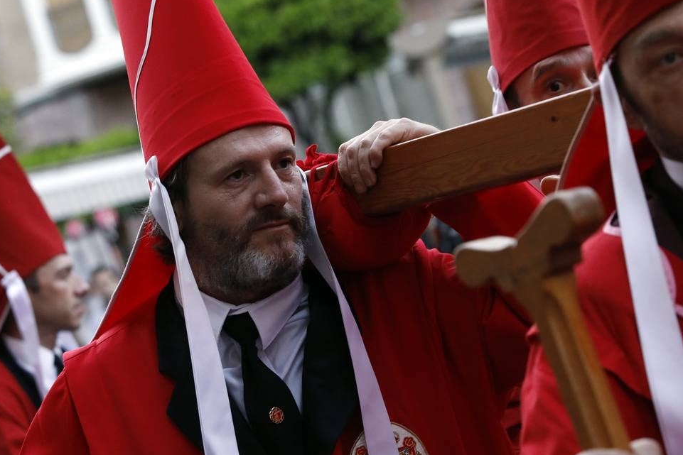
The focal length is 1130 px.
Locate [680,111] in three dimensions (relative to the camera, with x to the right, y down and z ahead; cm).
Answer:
(59, -20, 193)

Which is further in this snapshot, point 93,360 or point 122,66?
point 122,66

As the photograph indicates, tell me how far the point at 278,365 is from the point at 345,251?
330mm

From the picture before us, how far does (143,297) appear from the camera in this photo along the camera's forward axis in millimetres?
2947

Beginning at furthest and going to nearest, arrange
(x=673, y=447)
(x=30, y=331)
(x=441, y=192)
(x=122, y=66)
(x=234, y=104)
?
(x=122, y=66)
(x=30, y=331)
(x=234, y=104)
(x=441, y=192)
(x=673, y=447)

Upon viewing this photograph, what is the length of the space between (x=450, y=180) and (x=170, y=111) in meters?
0.83

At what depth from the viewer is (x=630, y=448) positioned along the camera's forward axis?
1.50 meters

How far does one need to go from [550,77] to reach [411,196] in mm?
1121

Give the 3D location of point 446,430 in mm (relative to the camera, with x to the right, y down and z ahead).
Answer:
(241, 465, 2579)

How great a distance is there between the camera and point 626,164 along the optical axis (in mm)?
1843

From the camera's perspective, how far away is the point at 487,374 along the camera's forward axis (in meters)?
2.65

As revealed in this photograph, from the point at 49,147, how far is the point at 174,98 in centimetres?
1828

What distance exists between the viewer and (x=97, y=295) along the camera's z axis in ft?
28.1

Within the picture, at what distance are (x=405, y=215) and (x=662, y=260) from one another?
0.81 metres

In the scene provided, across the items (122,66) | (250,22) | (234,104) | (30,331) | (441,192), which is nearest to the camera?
(441,192)

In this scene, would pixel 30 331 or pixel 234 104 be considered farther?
pixel 30 331

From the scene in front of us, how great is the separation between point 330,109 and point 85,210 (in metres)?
6.18

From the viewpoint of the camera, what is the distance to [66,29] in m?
21.7

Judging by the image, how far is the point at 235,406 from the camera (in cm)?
266

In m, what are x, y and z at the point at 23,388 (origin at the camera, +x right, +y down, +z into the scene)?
(-1.24, 0.63, 4.46)

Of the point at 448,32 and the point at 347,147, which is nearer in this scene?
the point at 347,147

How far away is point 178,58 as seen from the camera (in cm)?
282

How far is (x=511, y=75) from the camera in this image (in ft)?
11.2
